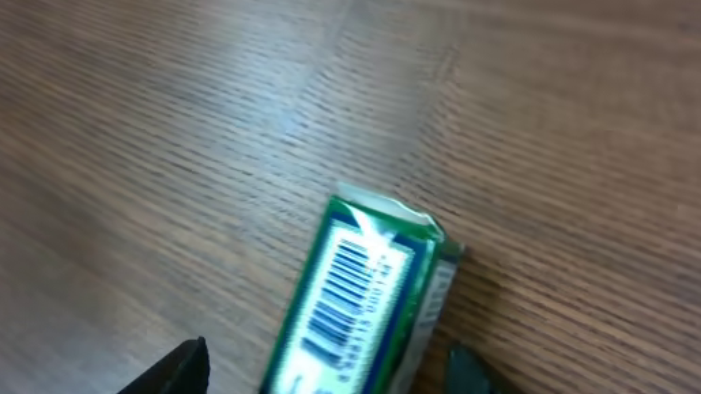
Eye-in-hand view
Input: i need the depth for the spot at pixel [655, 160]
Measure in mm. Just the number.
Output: 106
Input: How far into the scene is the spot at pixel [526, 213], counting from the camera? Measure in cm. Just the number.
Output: 11.2
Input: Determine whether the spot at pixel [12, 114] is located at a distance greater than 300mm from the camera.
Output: no
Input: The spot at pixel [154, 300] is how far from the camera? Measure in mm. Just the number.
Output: 140
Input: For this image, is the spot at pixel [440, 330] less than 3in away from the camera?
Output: no
